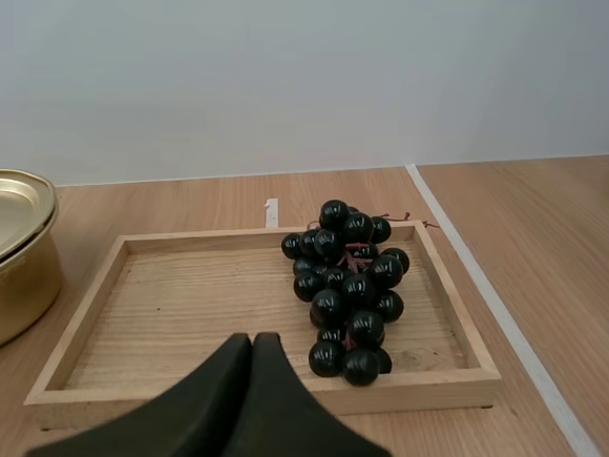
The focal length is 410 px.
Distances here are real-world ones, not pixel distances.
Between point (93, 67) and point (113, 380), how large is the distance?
1.027 ft

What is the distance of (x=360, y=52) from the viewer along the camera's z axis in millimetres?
411

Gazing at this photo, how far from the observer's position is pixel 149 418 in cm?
6.3

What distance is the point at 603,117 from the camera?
467 millimetres

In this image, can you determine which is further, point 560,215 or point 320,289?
point 560,215

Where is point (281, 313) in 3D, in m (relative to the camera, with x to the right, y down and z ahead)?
(-0.016, 0.060, 0.286)

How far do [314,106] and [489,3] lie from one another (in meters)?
0.19

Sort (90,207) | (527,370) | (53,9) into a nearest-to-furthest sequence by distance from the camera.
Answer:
(527,370)
(53,9)
(90,207)

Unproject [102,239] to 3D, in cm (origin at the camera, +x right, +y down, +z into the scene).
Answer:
(-19.3, 1.0, 38.7)

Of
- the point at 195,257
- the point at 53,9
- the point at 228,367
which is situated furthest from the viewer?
the point at 53,9

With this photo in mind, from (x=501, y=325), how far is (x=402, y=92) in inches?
10.41

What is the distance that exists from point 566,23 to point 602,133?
14.7cm

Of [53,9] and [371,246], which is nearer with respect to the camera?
[371,246]

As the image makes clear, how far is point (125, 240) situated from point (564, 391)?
0.33m

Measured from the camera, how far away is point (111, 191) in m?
0.47

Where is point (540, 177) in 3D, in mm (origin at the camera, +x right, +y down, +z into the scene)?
(262, -57, 455)

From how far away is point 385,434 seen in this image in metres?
0.22

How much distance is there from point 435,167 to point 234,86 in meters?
0.24

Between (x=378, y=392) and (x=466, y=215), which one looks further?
(x=466, y=215)

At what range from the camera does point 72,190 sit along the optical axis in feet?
1.54

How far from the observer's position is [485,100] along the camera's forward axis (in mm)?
448

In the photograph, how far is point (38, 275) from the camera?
0.29m

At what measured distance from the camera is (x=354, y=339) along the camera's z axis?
0.23m
